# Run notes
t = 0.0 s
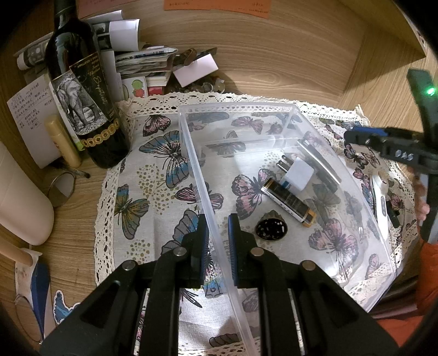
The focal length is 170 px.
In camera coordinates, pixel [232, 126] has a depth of 8 in.
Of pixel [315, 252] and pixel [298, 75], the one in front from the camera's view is pixel [315, 252].
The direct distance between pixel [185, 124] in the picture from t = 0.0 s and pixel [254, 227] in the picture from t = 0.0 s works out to 5 in.
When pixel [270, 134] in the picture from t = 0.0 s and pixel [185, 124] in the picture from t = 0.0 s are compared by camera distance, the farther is pixel [270, 134] in the picture from t = 0.0 s.
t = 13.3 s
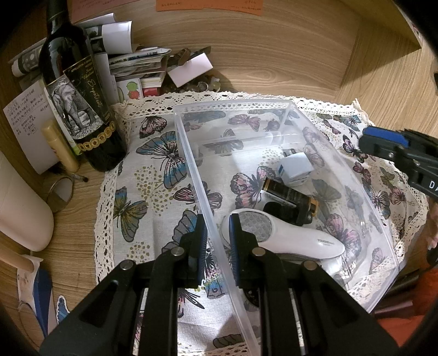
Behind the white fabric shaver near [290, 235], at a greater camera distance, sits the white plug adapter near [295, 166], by 2 in.
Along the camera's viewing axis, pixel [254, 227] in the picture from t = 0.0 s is 7 in out.
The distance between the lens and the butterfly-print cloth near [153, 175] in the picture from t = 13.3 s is 8 in.
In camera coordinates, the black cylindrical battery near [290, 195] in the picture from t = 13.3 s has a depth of 7 in.
